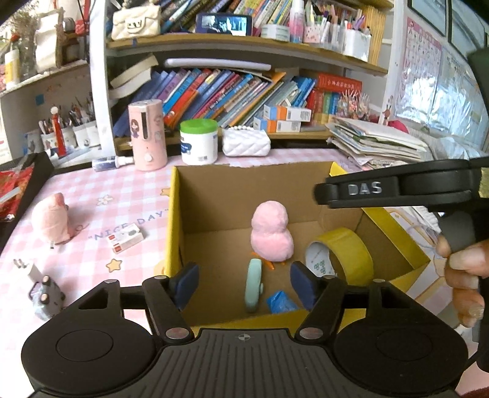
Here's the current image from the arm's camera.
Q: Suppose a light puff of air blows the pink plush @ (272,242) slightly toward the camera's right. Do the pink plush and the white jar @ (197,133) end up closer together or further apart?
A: Further apart.
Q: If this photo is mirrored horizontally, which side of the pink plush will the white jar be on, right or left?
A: Right.
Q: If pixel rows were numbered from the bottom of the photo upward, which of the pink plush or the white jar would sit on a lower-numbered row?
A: The pink plush.
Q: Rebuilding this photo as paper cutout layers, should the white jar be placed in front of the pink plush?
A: No.
